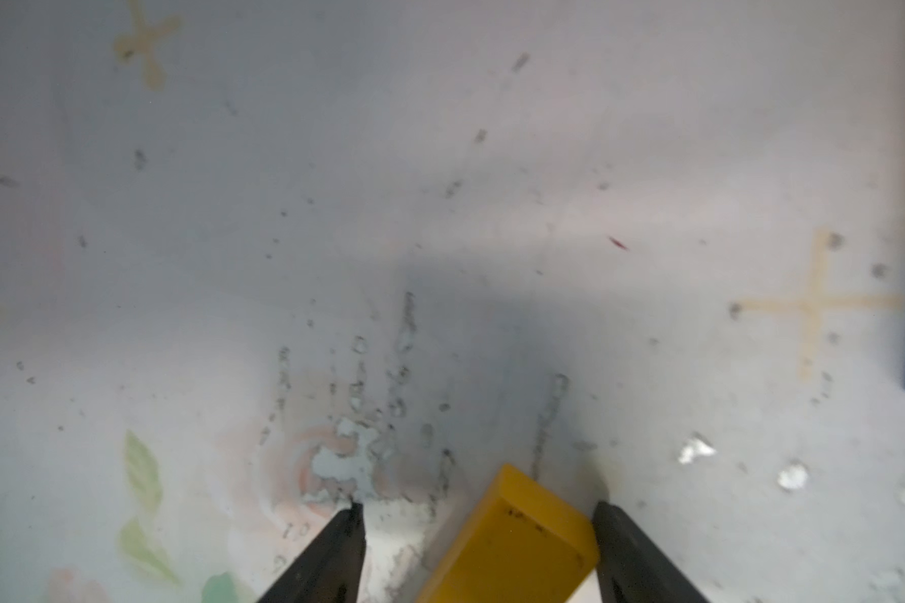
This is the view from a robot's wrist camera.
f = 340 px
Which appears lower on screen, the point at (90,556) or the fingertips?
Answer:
the point at (90,556)
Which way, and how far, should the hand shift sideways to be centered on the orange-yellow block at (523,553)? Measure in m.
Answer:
right: 0.011 metres
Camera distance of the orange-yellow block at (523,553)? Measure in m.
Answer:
around 0.082 metres
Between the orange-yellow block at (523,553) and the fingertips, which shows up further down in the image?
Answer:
the orange-yellow block at (523,553)
